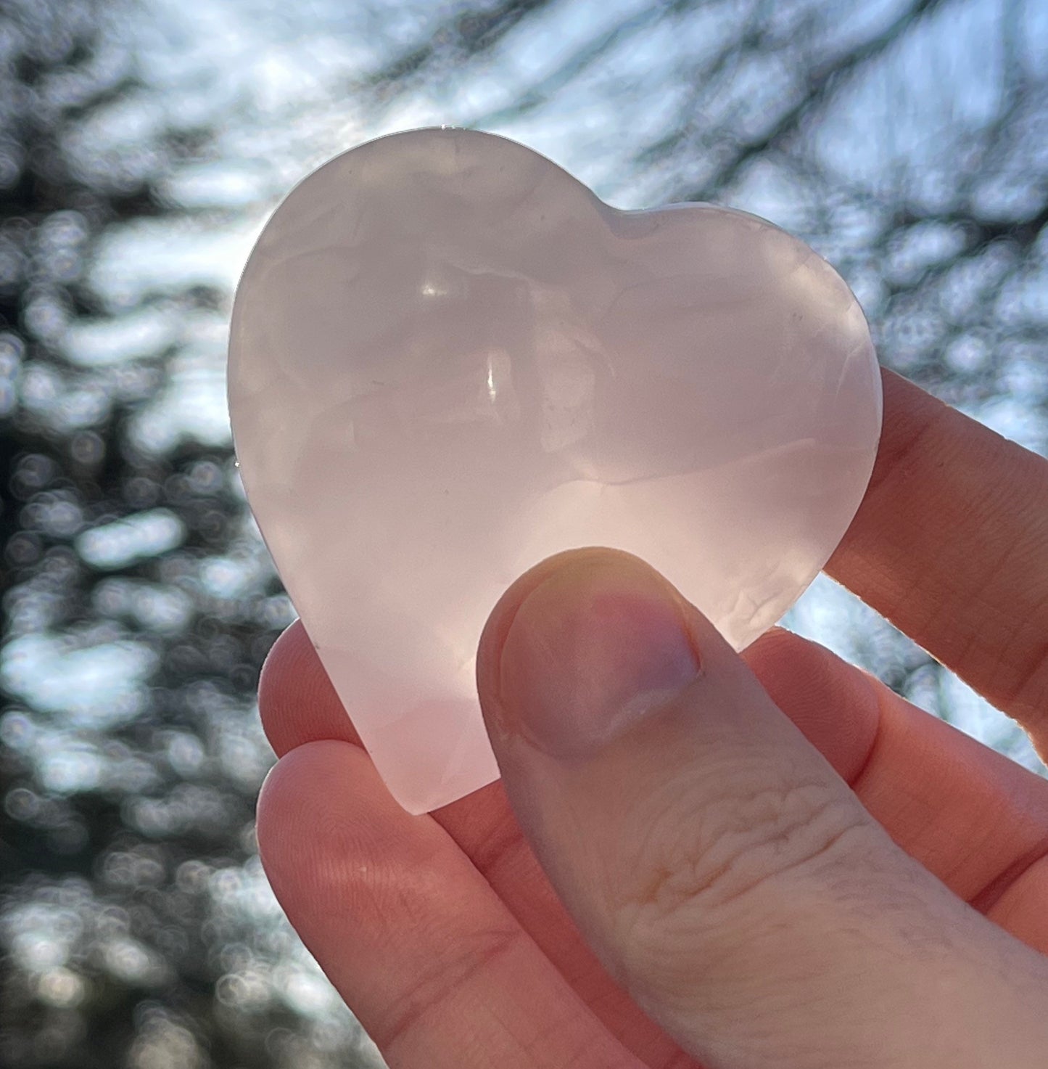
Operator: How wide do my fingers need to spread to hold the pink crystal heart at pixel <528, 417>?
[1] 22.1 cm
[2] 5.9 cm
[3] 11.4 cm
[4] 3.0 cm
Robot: [2]
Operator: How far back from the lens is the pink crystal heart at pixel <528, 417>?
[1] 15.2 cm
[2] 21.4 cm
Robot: [1]
